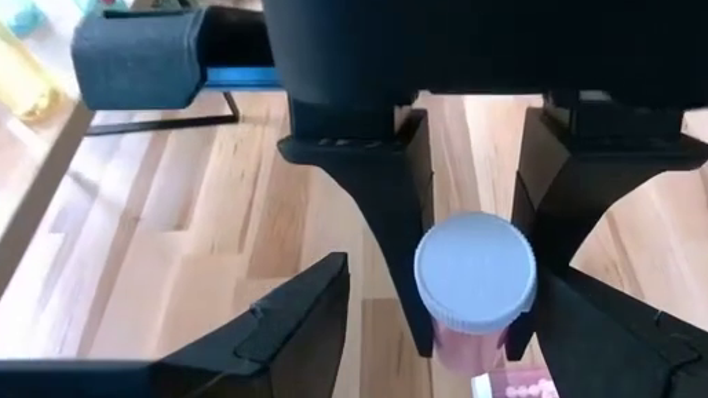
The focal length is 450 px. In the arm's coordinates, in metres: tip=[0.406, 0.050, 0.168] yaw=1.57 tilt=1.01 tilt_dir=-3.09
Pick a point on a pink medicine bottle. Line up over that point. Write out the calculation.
Pink medicine bottle: at (475, 296)
Where the gripper would land: (447, 275)
Error right in the image ≈ 0.005 m
Error up in the image ≈ -0.013 m
Image right, in the arm's axes = (cos(yaw), sin(yaw)) = (cos(1.57), sin(1.57)) = (0.001, 1.000)
Image up, in the arm's axes = (-sin(yaw), cos(yaw)) = (-1.000, 0.001)
Move = error right × image right + error up × image up = 0.005 × (0.001, 1.000) + (-0.013) × (-1.000, 0.001) = (0.013, 0.005) m
Target = tip + move = (0.406, 0.050) + (0.013, 0.005) = (0.419, 0.055) m
Distance to move = √(0.013² + 0.005²) = 0.014 m
Lined up already (within 0.02 m)? 0.014 < 0.02, so yes
